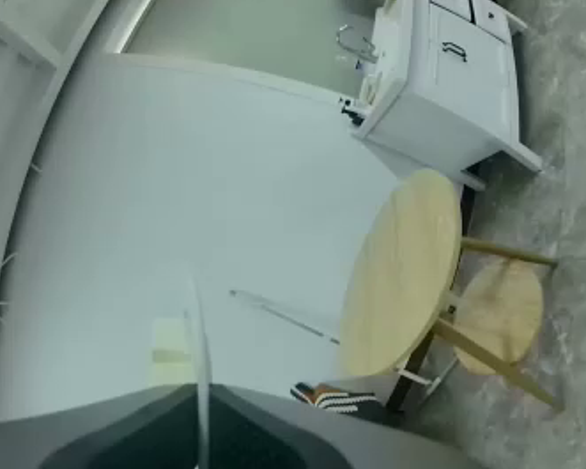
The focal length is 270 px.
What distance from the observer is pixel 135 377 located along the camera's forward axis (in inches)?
47.06

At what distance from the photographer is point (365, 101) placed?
1.298 m

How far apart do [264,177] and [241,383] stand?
1.069m

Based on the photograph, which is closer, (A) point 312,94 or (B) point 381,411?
(B) point 381,411

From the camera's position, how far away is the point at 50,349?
3.755 feet

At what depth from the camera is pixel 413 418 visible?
1156 mm

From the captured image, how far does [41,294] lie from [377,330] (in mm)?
1859

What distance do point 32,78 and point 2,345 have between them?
1978 millimetres

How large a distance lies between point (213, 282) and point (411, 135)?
1177 mm

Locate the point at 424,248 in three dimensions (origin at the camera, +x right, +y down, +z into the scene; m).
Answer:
(0.284, 0.027, 0.584)

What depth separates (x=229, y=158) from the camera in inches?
52.60

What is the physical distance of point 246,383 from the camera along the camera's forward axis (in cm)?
125.4

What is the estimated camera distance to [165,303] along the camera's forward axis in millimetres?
1248

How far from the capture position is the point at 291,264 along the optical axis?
4.332 ft

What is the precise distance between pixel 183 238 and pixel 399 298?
1.054 meters

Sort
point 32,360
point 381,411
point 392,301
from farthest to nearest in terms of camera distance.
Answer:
point 32,360 > point 381,411 > point 392,301

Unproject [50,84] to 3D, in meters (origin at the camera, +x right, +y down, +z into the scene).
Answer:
(-1.414, -1.010, 1.103)

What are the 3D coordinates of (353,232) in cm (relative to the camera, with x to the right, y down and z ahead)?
(29.7, -1.0, 135.9)

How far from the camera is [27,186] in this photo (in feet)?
3.976

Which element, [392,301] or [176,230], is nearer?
[392,301]

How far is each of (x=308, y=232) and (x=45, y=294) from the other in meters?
1.660

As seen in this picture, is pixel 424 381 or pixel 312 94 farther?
pixel 312 94

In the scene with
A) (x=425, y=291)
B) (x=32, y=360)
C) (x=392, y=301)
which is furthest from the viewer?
(x=32, y=360)
